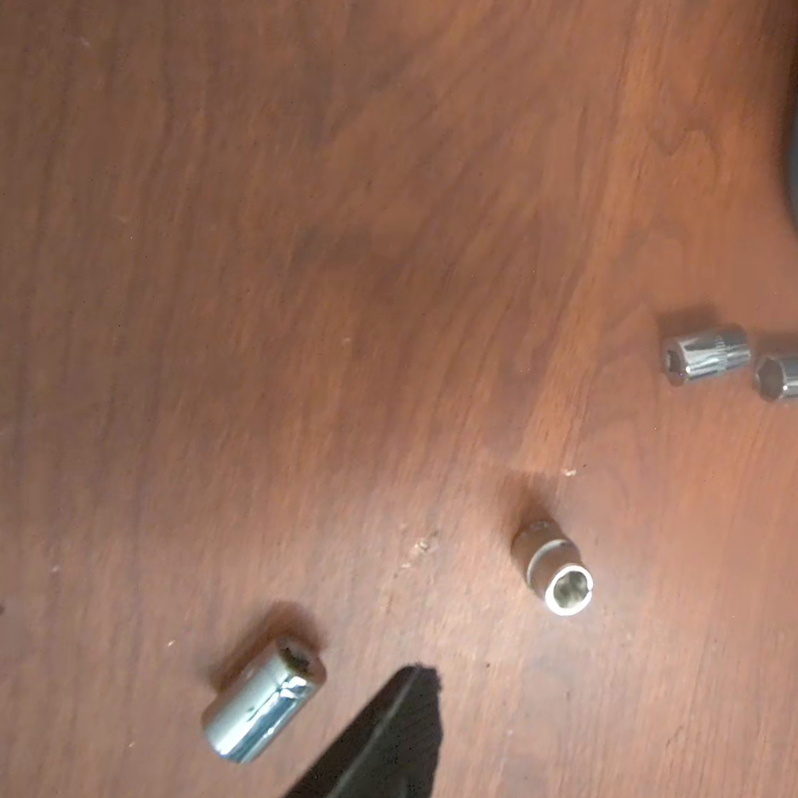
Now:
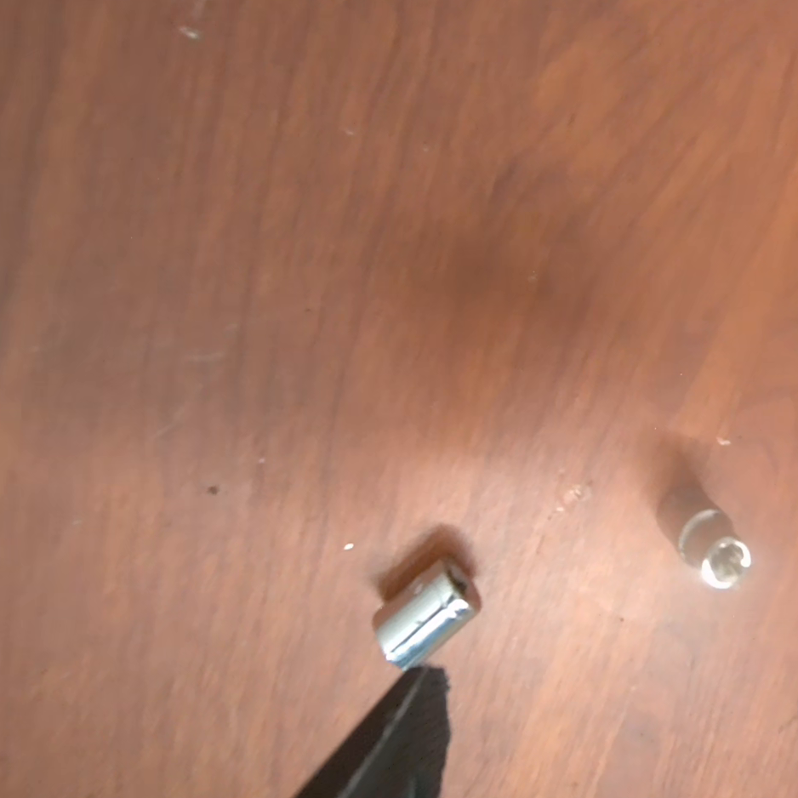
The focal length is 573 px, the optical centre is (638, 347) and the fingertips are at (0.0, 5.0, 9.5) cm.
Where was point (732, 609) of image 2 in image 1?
[603, 633]
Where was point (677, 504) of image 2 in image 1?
[528, 539]
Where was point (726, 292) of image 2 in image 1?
[550, 330]
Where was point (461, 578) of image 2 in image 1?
[302, 654]
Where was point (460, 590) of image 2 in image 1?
[299, 667]
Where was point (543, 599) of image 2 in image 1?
[400, 659]
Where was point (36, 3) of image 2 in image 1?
out of view
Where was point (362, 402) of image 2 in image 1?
[170, 491]
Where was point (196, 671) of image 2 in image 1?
out of view
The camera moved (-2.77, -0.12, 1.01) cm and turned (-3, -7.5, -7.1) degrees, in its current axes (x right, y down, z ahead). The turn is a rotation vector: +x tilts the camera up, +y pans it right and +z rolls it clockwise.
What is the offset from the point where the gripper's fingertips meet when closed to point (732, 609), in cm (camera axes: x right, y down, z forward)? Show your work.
Same point in image 1: (603, 633)
Lens distortion: small
Without the rotation = (603, 633) rotated by (3, 7.5, 7.1) degrees = (646, 594)
Disparity in x = 646 − 732 = -86 px
Pixels from centre = 646 − 638 = 8 px
Depth = (focal length × move right − pixels from centre × move ahead) / disparity = (573 × (-2.77) − 8 × 1.01) / (-86) = (-1587.21 − 8.08) / (-86) = -1595.29 / (-86) = 18.5 cm
Right of the camera ≈ 3.1 cm
Down from the camera ≈ 8.0 cm
From the fingertips = (right, down, depth) − fingertips = (3.1, 8.0, 18.5) − (0.0, 5.0, 9.5) = (3.1, 3.0, 9.0) cm
Between the fingers? no
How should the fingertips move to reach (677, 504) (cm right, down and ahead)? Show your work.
Same point in image 1: (528, 539)
Lens distortion: small
Without the rotation = (528, 539) rotated by (3, 7.5, 7.1) degrees = (585, 493)
Disparity in x = 585 − 677 = -92 px
Pixels from centre = 585 − 638 = -53 px
Depth = (focal length × move right − pixels from centre × move ahead) / disparity = (573 × (-2.77) − (-53) × 1.01) / (-92) = (-1587.21 − (-53.53)) / (-92) = -1533.68 / (-92) = 16.7 cm
Right of the camera ≈ 1.2 cm
Down from the camera ≈ 4.3 cm
From the fingertips = (right, down, depth) − fingertips = (1.2, 4.3, 16.7) − (0.0, 5.0, 9.5) = (1.2, -0.7, 7.2) cm
Between the fingers? no
